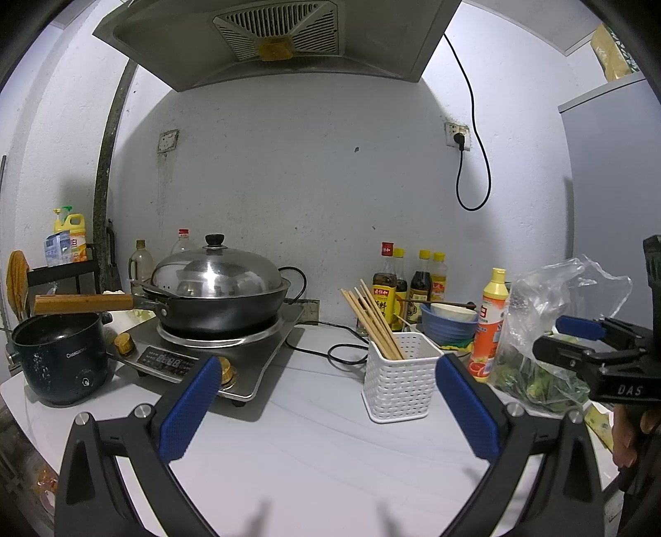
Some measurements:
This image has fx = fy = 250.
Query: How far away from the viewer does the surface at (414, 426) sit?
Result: About 330 millimetres
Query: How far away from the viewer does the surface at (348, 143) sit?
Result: About 685 millimetres
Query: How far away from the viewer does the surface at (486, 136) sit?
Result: About 636 millimetres
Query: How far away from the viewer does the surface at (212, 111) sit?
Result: About 680 millimetres
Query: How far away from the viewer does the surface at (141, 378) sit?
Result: About 380 millimetres
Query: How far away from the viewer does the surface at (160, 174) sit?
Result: About 731 millimetres
